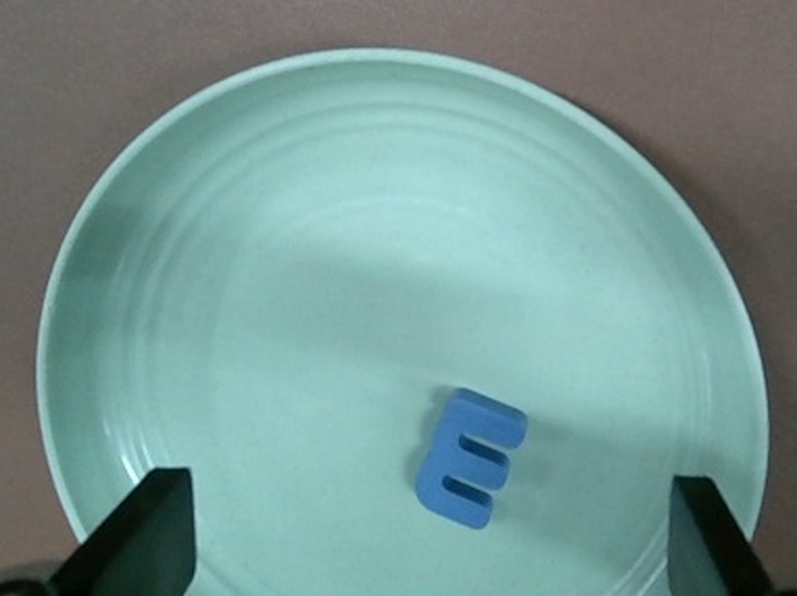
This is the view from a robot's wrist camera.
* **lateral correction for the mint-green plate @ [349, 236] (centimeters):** left by 2.8
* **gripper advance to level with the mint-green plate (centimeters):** 7.2
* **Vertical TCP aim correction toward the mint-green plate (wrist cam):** up
